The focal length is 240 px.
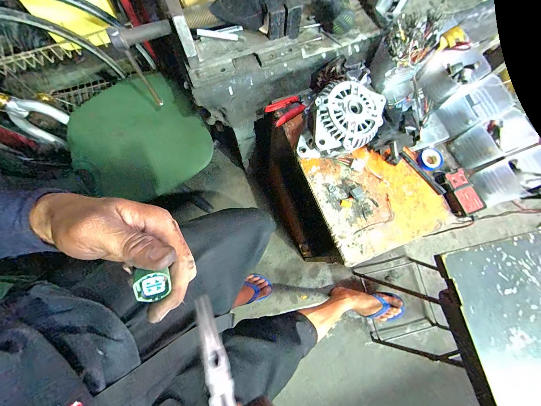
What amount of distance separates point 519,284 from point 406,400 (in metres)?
0.720

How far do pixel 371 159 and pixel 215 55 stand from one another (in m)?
0.426

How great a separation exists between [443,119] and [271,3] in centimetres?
48.0

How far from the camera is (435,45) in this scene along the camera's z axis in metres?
0.537

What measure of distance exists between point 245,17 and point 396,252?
1022 mm

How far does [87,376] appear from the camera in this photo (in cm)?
27.6

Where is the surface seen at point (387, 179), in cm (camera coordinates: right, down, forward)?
(28.0, -5.7, 57.1)

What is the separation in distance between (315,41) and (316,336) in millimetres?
781

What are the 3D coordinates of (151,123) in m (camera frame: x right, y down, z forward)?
(-0.391, -0.261, 0.784)

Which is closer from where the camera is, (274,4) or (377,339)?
(274,4)

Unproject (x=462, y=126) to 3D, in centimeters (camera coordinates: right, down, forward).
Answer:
(45.2, -18.1, 56.0)

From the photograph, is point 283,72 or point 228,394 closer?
point 228,394

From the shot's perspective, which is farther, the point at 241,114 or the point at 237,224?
the point at 241,114

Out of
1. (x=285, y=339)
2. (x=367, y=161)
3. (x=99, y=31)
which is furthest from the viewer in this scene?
(x=99, y=31)

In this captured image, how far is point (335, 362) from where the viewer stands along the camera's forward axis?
3.084 ft

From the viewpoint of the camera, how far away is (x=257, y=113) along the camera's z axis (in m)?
0.651

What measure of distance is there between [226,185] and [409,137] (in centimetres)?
75.5

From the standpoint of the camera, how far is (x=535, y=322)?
1.590ft

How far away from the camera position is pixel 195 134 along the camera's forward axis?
770 mm

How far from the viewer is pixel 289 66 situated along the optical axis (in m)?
0.553

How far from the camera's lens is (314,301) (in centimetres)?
96.5

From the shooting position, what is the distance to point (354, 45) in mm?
577

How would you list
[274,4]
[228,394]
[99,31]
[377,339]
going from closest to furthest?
[228,394]
[274,4]
[99,31]
[377,339]
